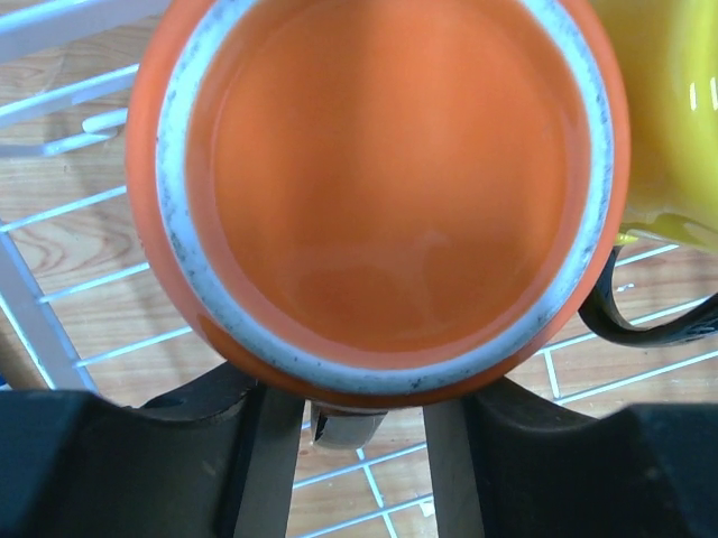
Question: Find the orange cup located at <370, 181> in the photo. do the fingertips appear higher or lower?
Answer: In the photo, the fingertips appear lower than the orange cup located at <370, 181>.

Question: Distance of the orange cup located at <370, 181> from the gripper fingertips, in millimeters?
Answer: My estimate: 88 mm.

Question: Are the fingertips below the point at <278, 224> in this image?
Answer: Yes.

